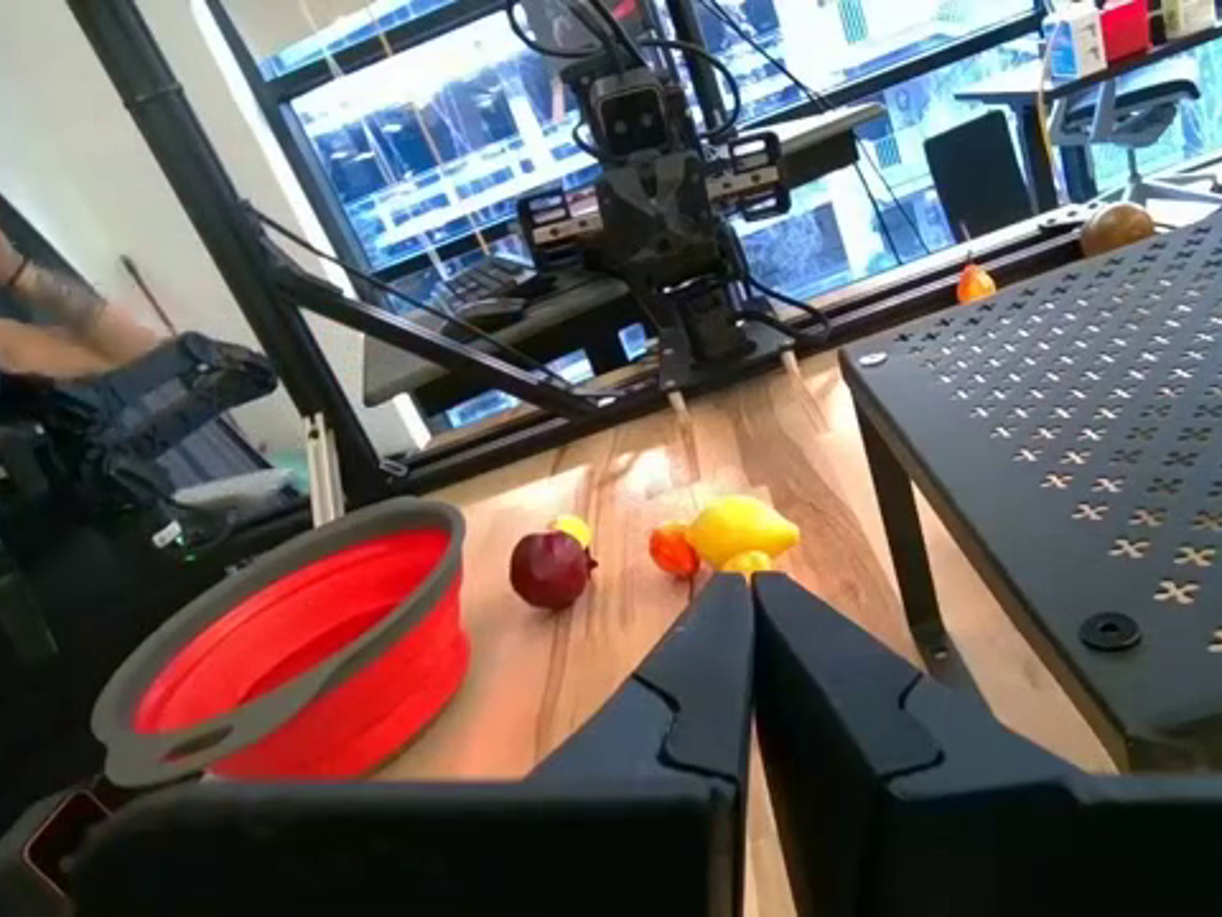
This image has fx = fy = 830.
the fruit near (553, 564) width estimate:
5cm
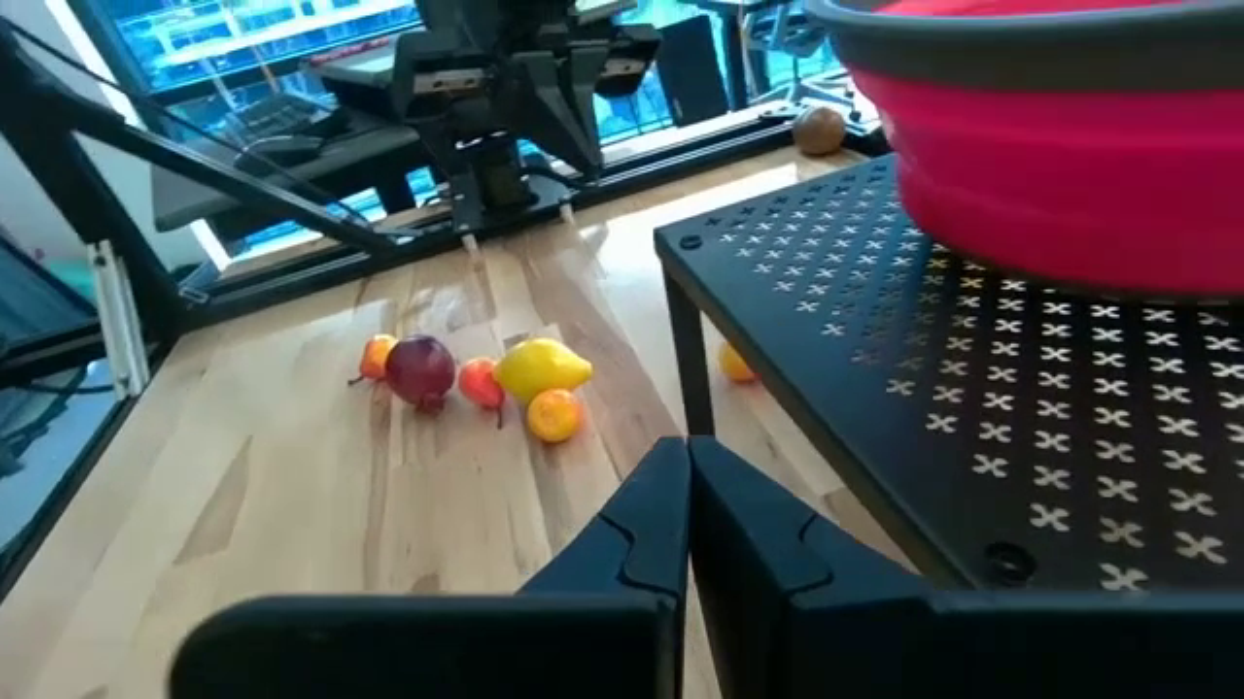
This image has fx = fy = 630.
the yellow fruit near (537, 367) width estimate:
4cm
